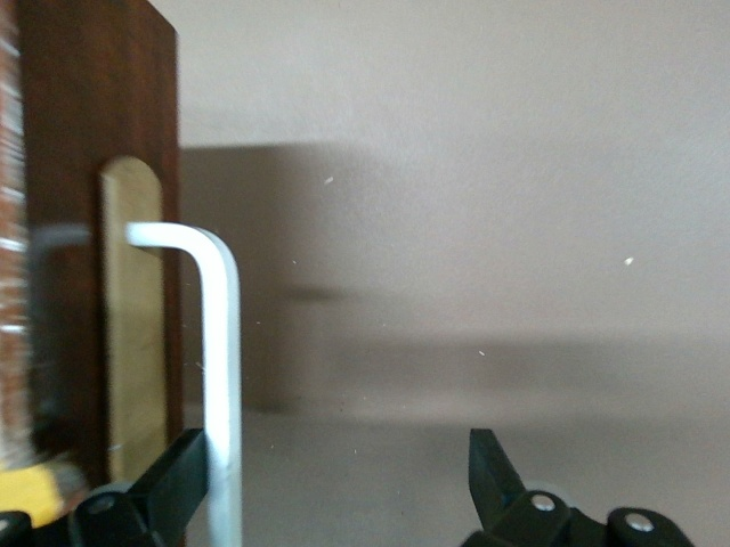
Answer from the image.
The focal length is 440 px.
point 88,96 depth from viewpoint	14.1 cm
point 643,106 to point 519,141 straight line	7.2 cm
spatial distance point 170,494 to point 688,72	32.1 cm
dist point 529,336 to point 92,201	23.6 cm
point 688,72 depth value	24.8 cm
